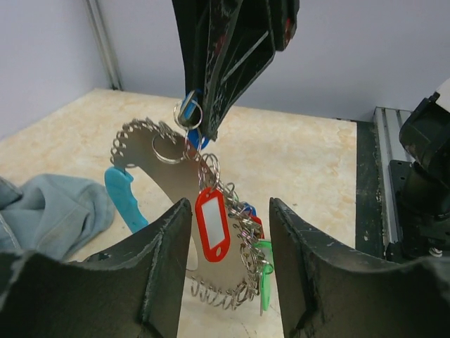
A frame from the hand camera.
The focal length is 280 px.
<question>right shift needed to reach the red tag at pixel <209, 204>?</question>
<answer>no</answer>
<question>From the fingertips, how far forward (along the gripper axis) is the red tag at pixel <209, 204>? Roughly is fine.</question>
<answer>1 cm</answer>
